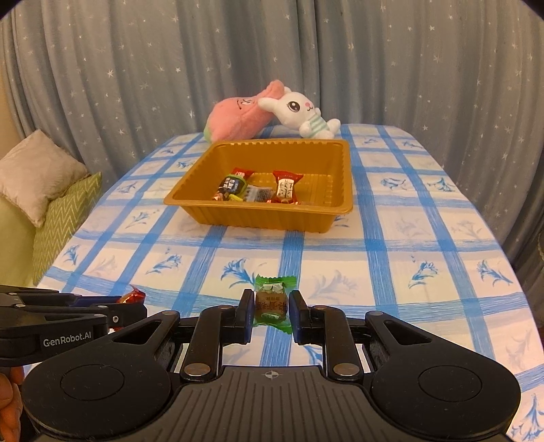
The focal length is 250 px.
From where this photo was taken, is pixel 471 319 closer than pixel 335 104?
Yes

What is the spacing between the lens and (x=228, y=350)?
0.244m

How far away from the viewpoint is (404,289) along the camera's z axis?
27.2 cm

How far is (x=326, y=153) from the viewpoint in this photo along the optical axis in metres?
0.453

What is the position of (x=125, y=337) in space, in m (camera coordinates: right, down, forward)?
(-0.048, 0.034, 0.069)

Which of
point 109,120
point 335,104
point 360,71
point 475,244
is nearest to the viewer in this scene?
point 475,244

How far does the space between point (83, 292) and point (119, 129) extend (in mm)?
830

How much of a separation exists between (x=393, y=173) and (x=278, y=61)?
1.584 ft

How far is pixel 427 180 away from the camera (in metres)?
0.442

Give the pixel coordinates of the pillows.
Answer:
(41, 177)

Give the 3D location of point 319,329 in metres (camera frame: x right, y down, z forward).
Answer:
(0.018, 0.035, 0.088)

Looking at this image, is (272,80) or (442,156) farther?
(442,156)

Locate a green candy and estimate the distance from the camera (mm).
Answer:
(272,301), 135 mm

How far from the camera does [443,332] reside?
0.218 meters

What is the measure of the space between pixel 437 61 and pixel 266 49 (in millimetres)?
563

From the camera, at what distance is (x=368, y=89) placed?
69.0 cm

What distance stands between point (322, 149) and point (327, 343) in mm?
435

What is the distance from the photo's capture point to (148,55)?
0.665m

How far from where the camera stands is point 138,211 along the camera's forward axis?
468mm
